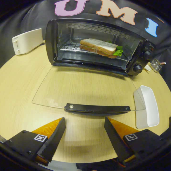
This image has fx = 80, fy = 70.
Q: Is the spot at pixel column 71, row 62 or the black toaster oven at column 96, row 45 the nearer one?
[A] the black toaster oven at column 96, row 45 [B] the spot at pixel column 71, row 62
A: [A]
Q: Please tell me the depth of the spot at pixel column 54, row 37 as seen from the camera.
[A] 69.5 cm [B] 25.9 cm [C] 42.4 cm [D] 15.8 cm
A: [D]
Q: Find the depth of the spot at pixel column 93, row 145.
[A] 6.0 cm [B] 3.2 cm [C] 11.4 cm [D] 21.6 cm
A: [C]
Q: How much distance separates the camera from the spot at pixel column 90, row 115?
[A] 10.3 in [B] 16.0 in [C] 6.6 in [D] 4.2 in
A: [C]
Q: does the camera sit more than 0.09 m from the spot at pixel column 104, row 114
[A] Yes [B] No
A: [A]
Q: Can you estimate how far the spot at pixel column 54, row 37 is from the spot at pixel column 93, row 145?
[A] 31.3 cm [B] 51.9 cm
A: [A]
